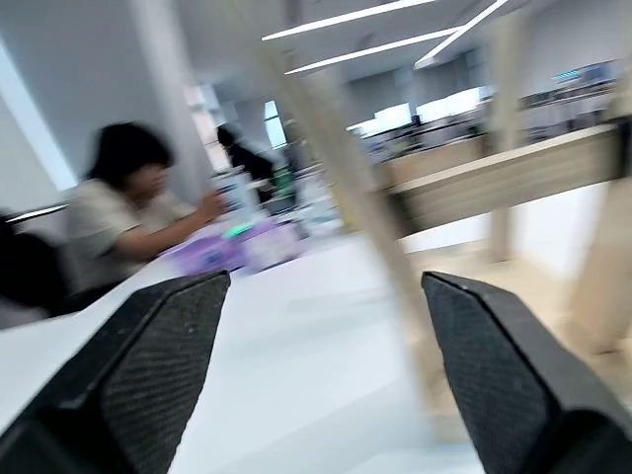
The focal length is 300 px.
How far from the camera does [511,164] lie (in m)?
0.126

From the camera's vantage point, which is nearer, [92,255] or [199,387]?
[199,387]

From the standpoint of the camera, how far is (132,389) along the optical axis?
5.5 centimetres

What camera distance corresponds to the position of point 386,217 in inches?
4.91

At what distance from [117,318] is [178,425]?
2.8 centimetres

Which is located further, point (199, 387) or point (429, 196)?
point (429, 196)

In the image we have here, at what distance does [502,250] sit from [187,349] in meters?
0.305

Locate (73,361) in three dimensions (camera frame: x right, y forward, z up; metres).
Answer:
(-0.044, 0.053, -0.018)

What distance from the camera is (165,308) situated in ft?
0.211

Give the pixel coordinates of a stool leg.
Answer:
[355, 197]

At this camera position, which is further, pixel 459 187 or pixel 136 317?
pixel 459 187

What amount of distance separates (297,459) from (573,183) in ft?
0.670

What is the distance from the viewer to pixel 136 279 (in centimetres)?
67.6

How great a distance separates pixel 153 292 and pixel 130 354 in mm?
18

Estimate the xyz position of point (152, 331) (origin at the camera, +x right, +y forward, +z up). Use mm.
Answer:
(-34, 60, -15)

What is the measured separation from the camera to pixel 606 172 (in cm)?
13.0

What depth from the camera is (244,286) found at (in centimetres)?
46.3

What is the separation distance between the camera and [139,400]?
56 mm
